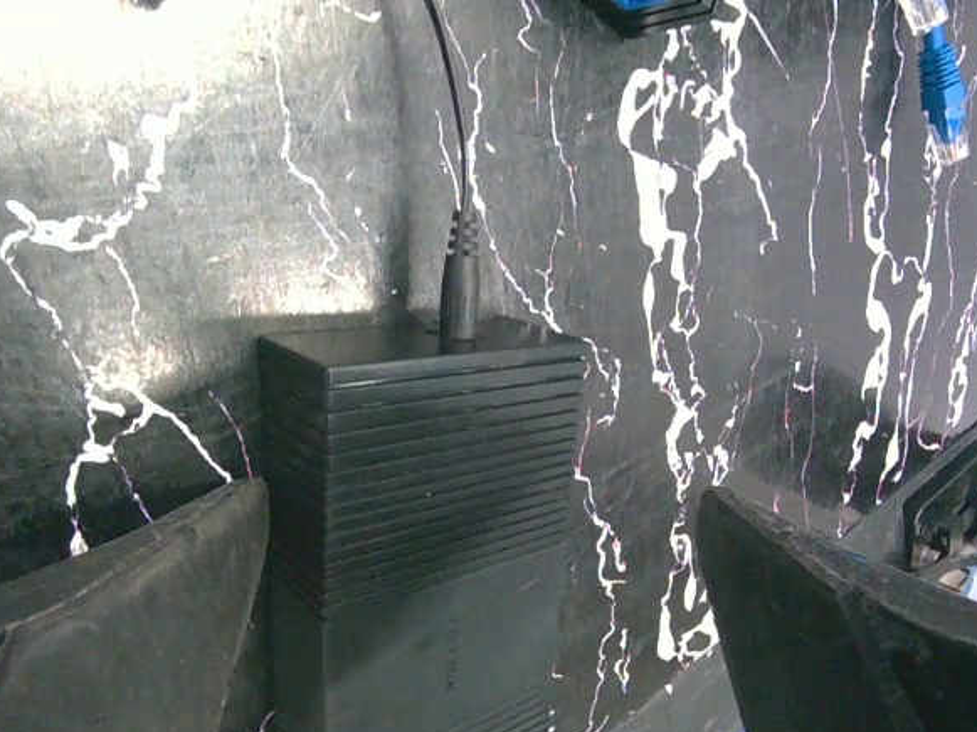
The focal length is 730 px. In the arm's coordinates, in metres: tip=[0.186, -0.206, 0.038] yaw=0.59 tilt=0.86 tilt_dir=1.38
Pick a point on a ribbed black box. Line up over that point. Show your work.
Ribbed black box: at (421, 436)
Spot straight below the gripper: (465, 490)
Offset right in the picture ~ -0.011 m
Offset up in the picture ~ 0.014 m
Picture right, in the arm's axes = (cos(yaw), sin(yaw)) = (cos(0.59), sin(0.59)) = (0.831, 0.556)
Picture up, in the arm's axes = (-sin(yaw), cos(yaw)) = (-0.556, 0.831)
Move = offset right * picture right + offset up * picture up = -0.011 * (0.831, 0.556) + 0.014 * (-0.556, 0.831) = (-0.017, 0.006) m
Goal = tip + move = (0.186, -0.206) + (-0.017, 0.006) = (0.169, -0.200) m
Length of the move = sqrt((-0.017)**2 + 0.006**2) = 0.018 m
Lined up already (within 0.02 m)? 0.018 < 0.02, so yes
